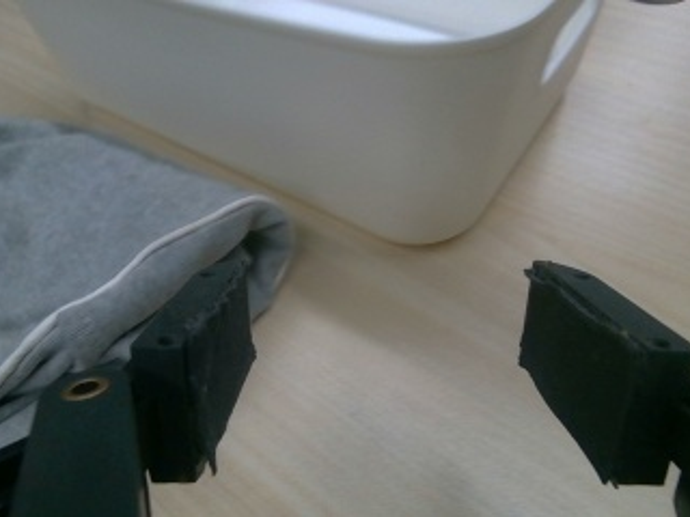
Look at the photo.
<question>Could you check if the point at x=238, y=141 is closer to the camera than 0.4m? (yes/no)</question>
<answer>yes</answer>
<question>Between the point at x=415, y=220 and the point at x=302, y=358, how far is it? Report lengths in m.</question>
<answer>around 0.067m</answer>
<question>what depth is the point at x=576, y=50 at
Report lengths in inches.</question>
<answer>around 8.6in</answer>
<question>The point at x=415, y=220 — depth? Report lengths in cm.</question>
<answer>around 18.1cm</answer>
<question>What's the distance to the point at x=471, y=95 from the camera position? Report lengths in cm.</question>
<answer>around 13.2cm</answer>
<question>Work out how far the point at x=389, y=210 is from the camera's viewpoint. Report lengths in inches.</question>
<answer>around 7.1in</answer>
